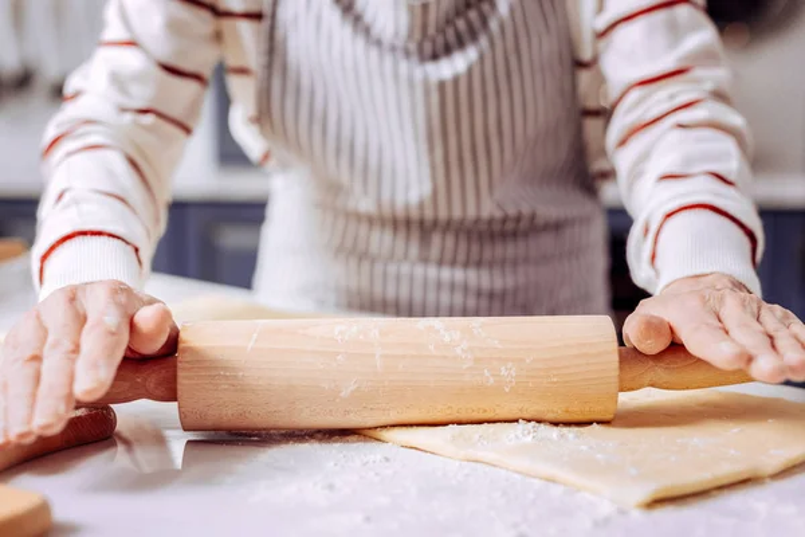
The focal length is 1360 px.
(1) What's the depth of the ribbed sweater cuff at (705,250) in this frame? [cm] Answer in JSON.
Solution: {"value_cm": 95.6}
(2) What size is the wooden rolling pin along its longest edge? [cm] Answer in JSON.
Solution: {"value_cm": 40.1}
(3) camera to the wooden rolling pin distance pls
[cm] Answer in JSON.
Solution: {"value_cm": 86.5}
